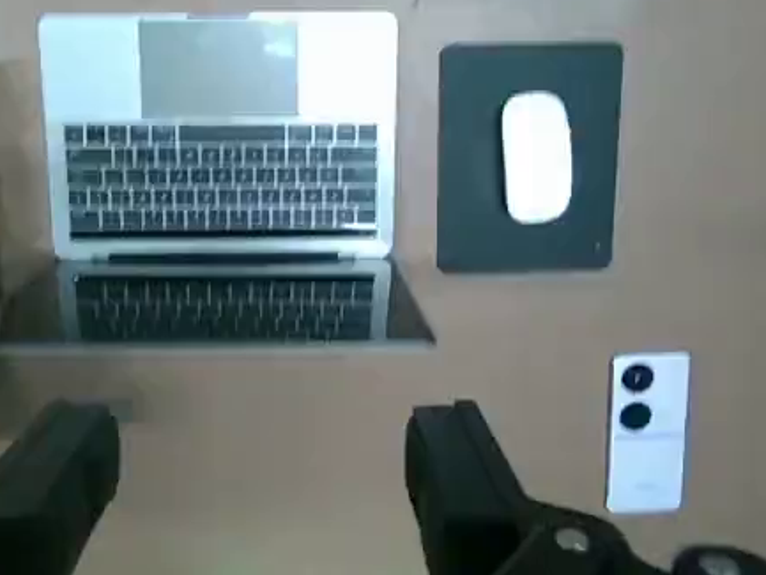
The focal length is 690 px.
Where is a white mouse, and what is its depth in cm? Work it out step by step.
Pixel: (536, 124)
Opposite edges: (533, 93), (541, 221)
Size in the image = sqrt((541 - 533)^2 + (221 - 93)^2) = 128 px
Real size ≈ 11.4 cm
Depth = focal length * real size / size in the image = 690 * 11.4 / 128 = 61.5 cm
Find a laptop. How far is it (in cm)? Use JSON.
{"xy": [222, 147], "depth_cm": 60.4}
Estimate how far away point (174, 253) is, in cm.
62.2
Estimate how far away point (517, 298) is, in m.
0.639
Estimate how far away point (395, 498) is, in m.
0.677
